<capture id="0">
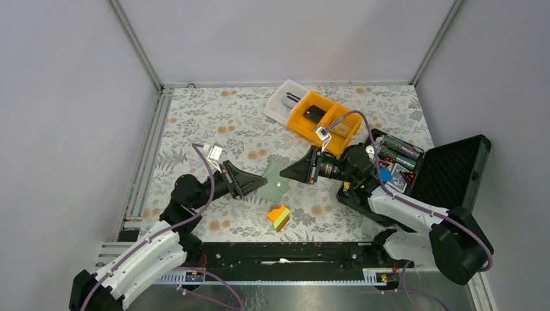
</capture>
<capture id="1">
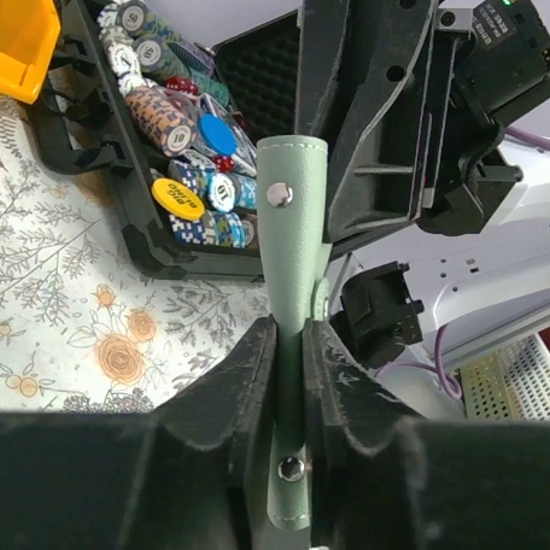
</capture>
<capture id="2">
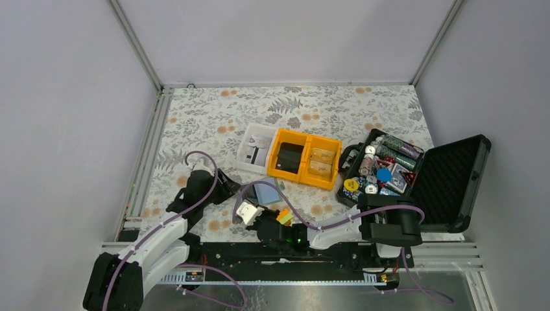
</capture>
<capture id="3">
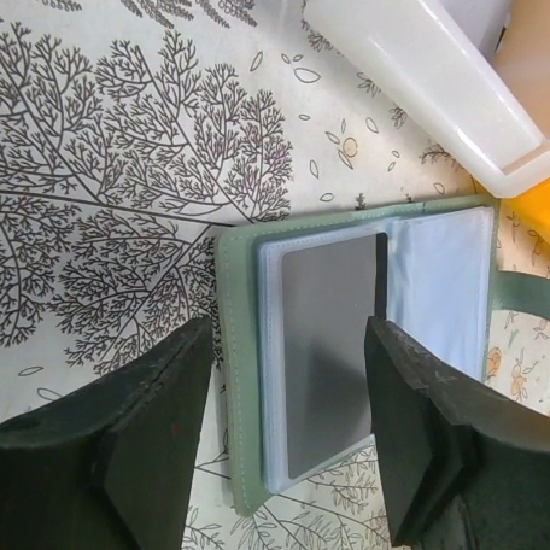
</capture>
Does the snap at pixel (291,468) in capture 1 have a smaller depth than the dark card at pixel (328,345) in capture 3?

yes

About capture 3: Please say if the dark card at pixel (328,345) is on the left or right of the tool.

right

